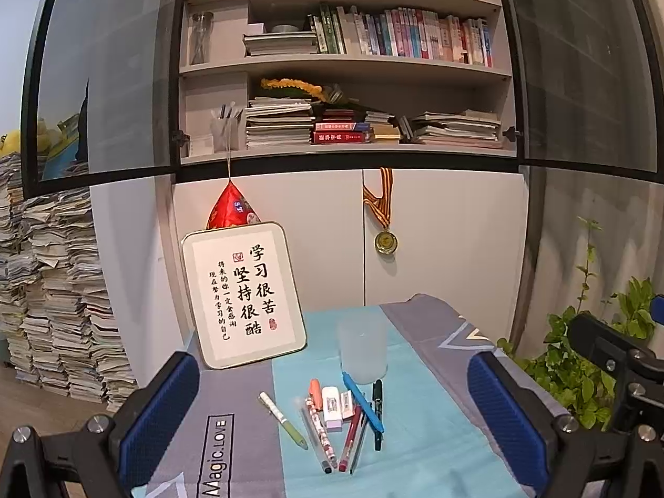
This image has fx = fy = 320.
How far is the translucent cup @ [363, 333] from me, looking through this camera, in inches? 17.8
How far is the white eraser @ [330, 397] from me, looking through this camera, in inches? 16.8
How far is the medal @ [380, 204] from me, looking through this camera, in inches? 33.1
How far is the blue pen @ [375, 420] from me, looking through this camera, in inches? 14.7
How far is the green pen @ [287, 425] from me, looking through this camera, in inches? 15.2
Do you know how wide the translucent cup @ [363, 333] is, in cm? 7.1
